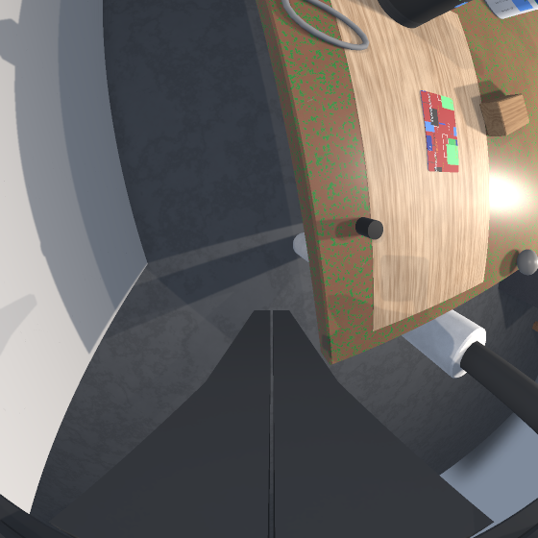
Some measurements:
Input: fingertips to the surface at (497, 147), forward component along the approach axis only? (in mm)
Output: Around 183 millimeters to go.
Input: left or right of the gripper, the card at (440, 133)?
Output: It's right for the card at (440, 133).
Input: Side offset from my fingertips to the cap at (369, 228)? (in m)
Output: My estimate is 0.079 meters to the right.
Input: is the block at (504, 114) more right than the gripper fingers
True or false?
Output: True
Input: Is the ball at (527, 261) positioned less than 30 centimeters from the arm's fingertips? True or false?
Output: False
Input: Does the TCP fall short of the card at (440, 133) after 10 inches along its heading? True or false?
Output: False
